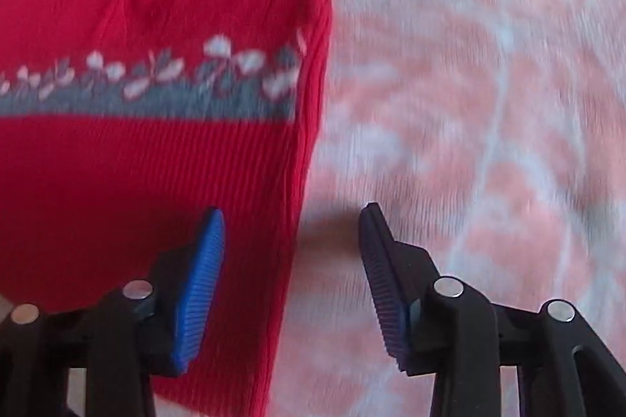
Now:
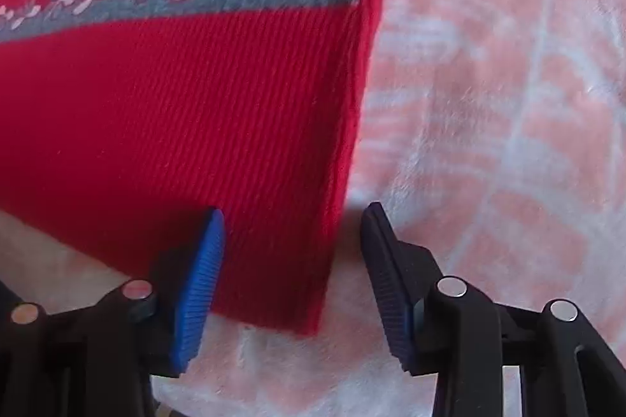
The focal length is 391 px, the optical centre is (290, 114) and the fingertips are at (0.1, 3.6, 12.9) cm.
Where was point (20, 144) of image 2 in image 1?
[1, 226]
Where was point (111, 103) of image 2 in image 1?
[76, 200]
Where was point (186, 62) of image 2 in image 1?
[138, 168]
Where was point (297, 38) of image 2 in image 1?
[236, 155]
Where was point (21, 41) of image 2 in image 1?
out of view
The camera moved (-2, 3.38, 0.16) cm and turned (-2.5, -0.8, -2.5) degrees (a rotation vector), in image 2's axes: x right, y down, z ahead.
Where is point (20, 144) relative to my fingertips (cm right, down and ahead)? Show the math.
Match in image 1: (1, 226)
Lens distortion: too large to triangulate
Depth ≈ 17.9 cm
Right of the camera ≈ -15.1 cm
Down from the camera ≈ 1.7 cm
From the fingertips = (right, down, depth) − fingertips = (-15.1, 1.7, 17.9) − (0.1, 3.6, 12.9) = (-15.2, -1.9, 5.0) cm
Between the fingers? no
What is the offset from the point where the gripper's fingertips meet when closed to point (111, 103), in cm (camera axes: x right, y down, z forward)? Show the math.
Match in image 1: (76, 200)
Lens distortion: too large to triangulate
Depth ≈ 16.1 cm
Right of the camera ≈ -8.0 cm
Down from the camera ≈ -0.5 cm
From the fingertips = (right, down, depth) − fingertips = (-8.0, -0.5, 16.1) − (0.1, 3.6, 12.9) = (-8.1, -4.1, 3.2) cm
Between the fingers? no
